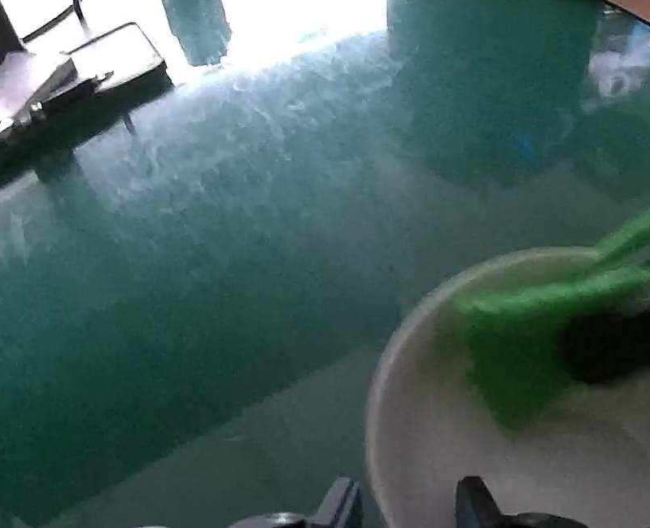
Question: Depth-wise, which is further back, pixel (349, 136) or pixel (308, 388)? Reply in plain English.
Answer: Pixel (349, 136) is more distant.

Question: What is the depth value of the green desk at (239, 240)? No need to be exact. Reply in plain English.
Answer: 28 cm from the camera.

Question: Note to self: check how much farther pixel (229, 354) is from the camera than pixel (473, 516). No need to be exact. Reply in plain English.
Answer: Pixel (229, 354) sits 13 cm further back.

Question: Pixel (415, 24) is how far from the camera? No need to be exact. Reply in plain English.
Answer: It's 39 cm away.

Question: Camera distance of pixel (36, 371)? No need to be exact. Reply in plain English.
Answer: 25 cm.

